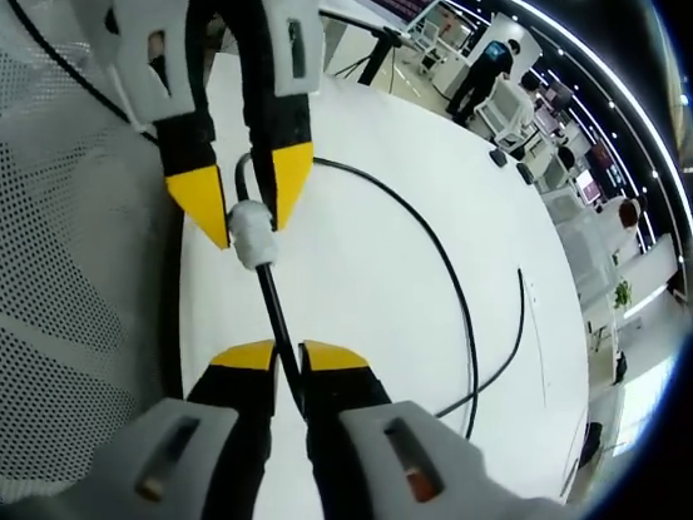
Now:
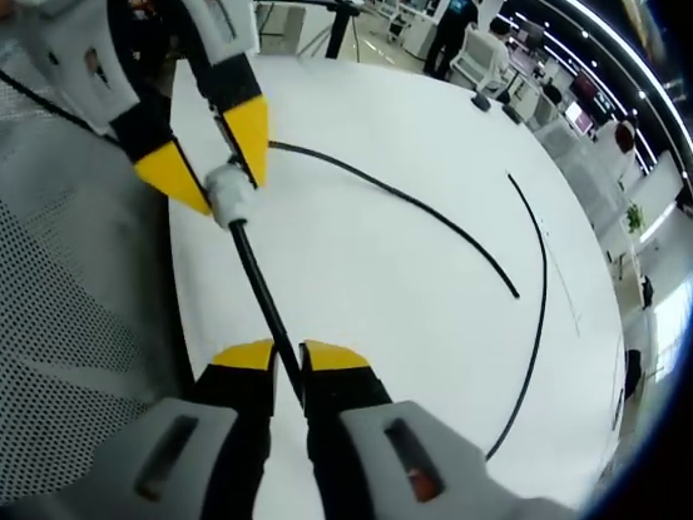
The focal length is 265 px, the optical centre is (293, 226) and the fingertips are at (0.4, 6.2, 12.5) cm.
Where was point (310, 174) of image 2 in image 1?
[332, 197]
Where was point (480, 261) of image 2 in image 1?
[460, 316]
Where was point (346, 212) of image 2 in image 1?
[359, 241]
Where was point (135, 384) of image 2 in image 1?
[118, 371]
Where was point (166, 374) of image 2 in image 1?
[151, 367]
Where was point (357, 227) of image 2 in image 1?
[367, 258]
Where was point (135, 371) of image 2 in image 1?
[119, 359]
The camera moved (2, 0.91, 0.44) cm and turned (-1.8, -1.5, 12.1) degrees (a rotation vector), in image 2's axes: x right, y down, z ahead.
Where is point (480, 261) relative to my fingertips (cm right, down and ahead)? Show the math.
Same point in image 1: (460, 316)
Lens distortion: too large to triangulate
Estimated depth ≈ 26.3 cm
Right of the camera ≈ 22.8 cm
Down from the camera ≈ 4.3 cm
From the fingertips = (right, down, depth) - fingertips = (22.8, 4.3, 26.3) - (0.4, 6.2, 12.5) = (22.4, -1.9, 13.8) cm
Between the fingers? no
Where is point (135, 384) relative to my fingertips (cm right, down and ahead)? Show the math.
Same point in image 1: (118, 371)
Lens distortion: too large to triangulate
Estimated depth ≈ 13.5 cm
Right of the camera ≈ -10.9 cm
Down from the camera ≈ 10.9 cm
From the fingertips = (right, down, depth) - fingertips = (-10.9, 10.9, 13.5) - (0.4, 6.2, 12.5) = (-11.3, 4.7, 1.0) cm
Between the fingers? no
